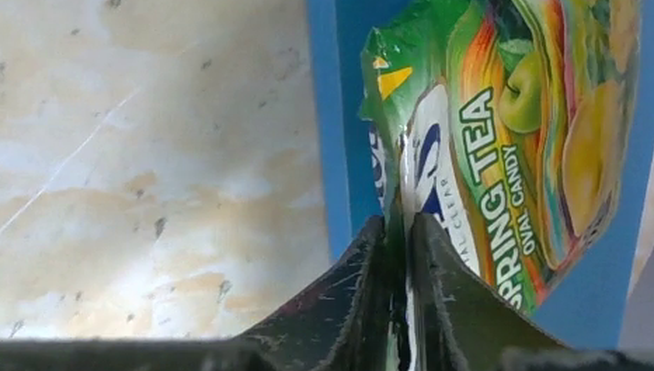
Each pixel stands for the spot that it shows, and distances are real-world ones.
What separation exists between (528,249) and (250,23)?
10.0 cm

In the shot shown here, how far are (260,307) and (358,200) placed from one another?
0.140ft

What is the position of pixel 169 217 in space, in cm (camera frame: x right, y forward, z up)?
(-3.8, 15.7, -0.7)

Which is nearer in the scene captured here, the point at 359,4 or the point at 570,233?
the point at 359,4

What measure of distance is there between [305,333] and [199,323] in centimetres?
10.2

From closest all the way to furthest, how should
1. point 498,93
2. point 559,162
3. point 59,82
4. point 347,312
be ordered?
point 347,312 → point 59,82 → point 498,93 → point 559,162

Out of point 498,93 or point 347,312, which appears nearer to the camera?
point 347,312

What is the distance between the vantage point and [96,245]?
0.15 meters

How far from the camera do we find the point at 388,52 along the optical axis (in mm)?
126

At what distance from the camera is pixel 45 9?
123mm

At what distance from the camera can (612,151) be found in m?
0.20

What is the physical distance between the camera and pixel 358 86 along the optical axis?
16.5cm

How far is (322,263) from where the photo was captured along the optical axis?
0.20m

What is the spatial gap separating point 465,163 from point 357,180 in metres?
0.04

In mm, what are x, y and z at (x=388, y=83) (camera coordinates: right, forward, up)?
(13, 126, 21)

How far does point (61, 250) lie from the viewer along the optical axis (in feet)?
0.47

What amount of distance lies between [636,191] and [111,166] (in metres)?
0.26

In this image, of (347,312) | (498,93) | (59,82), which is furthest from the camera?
(498,93)

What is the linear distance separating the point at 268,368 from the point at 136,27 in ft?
0.36

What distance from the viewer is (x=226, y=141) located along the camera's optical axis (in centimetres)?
15.8

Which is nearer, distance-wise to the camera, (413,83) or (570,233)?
(413,83)

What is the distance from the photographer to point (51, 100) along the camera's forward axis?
131 millimetres

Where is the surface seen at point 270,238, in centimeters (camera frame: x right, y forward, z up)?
(-1.5, 17.9, -1.5)
